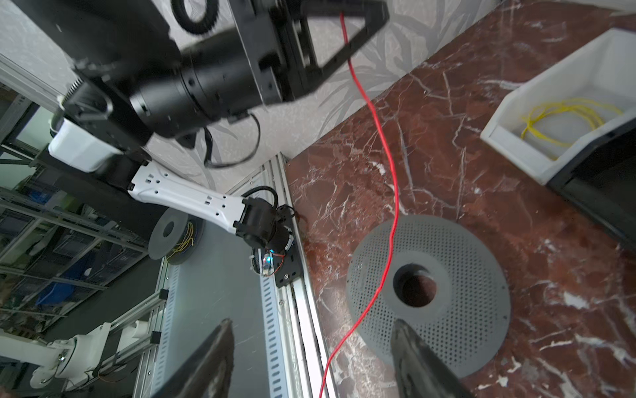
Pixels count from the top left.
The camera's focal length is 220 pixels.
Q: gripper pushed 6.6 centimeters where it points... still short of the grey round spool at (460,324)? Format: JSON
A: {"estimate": true}
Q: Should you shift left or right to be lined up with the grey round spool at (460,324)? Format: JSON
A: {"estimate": "right"}
